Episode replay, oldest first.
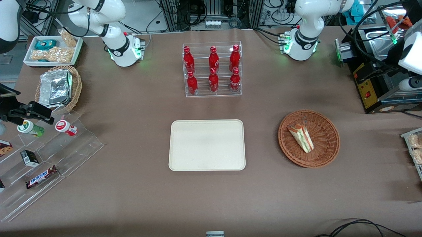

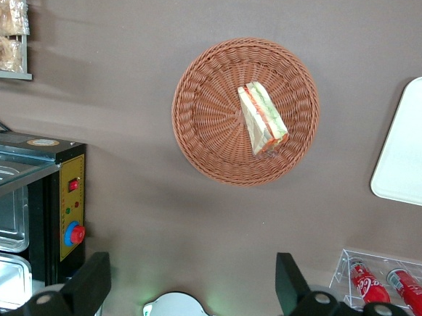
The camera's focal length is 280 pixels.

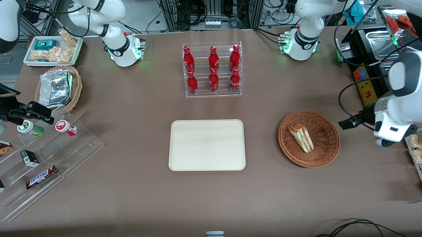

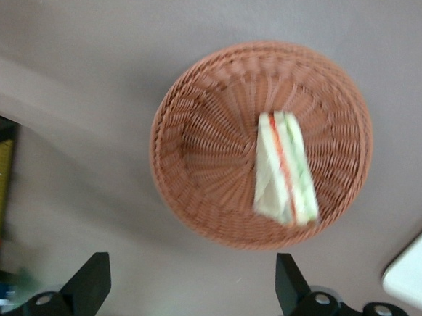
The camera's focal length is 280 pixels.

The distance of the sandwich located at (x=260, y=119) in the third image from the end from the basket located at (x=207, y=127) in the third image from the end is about 14.2 cm.
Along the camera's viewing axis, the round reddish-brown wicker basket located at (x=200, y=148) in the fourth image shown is 42.2 cm out.
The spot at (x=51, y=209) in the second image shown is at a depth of 57.5 cm.
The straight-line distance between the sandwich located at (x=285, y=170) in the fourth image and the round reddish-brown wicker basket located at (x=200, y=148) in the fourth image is 13.8 cm.
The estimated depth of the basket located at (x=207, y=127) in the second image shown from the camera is 61.9 cm.
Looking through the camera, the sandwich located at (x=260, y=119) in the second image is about 51.8 cm away.
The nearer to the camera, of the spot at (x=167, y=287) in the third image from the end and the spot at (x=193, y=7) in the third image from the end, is the spot at (x=193, y=7) in the third image from the end.
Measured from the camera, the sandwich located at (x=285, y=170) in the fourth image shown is 34.0 cm away.
